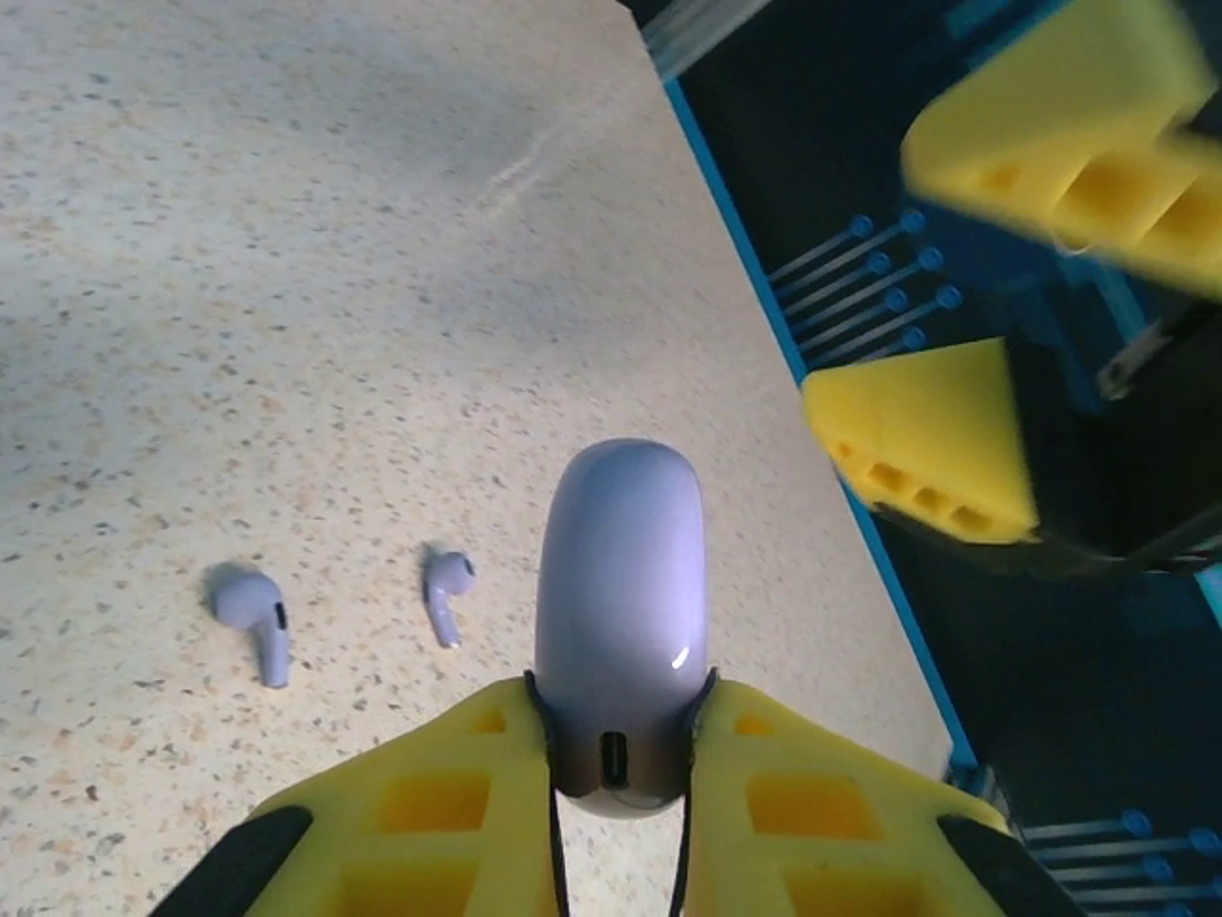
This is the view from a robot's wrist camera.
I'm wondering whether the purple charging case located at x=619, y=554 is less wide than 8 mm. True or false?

false

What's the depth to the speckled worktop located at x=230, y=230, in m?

0.256 m or so.

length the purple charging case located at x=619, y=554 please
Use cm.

Somewhere around 4.4 cm.

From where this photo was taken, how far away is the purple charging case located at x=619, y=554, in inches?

Maybe 3.2 in.

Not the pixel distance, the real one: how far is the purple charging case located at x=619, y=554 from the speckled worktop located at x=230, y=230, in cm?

23.8 cm

